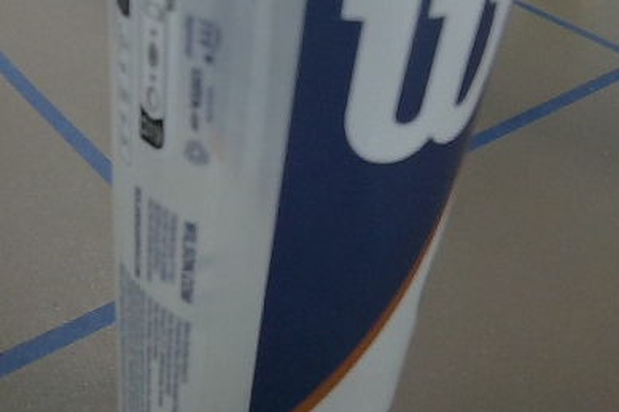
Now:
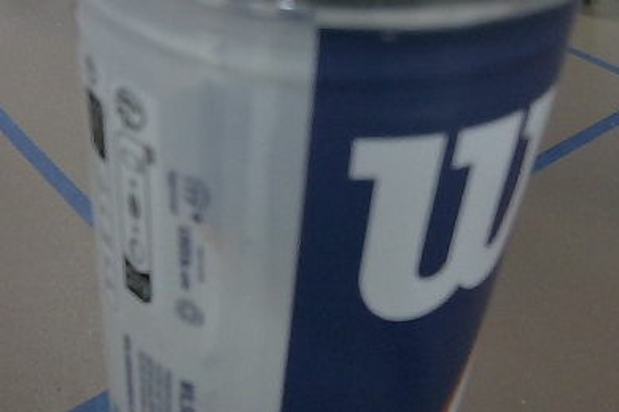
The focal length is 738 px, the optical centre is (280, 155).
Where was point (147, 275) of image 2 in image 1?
[160, 122]
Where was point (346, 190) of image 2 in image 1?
[338, 29]
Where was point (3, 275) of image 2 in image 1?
[4, 203]
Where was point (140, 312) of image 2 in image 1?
[152, 160]
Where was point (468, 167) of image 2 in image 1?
[442, 19]
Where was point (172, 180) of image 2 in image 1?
[189, 24]
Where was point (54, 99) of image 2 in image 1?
[53, 45]
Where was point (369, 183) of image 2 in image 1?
[358, 25]
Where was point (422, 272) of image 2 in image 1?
[399, 118]
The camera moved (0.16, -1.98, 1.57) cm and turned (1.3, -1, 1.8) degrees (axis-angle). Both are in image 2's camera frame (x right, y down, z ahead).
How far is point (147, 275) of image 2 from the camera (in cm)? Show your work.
Same point in image 1: (160, 122)
Lens distortion: small
With the camera's turn undone = (160, 122) rotated by (-1.3, 1, -1.8) degrees = (173, 142)
Parallax in y = 142 - 275 = -133 px
Pixels from centre = 142 - 155 = -13 px
Depth = (focal length * move down - pixels from centre * move ahead) / parallax = (738 * (-1.98) - (-13) * 1.57) / (-133) = (-1461.24 - (-20.41)) / (-133) = -1440.83 / (-133) = 10.8 cm
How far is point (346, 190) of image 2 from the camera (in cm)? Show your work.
Same point in image 1: (338, 29)
Lens distortion: small
With the camera's turn undone = (338, 29) rotated by (-1.3, 1, -1.8) degrees = (347, 44)
Parallax in y = 44 - 190 = -146 px
Pixels from centre = 44 - 155 = -111 px
Depth = (focal length * move down - pixels from centre * move ahead) / parallax = (738 * (-1.98) - (-111) * 1.57) / (-146) = (-1461.24 - (-174.27)) / (-146) = -1286.97 / (-146) = 8.8 cm
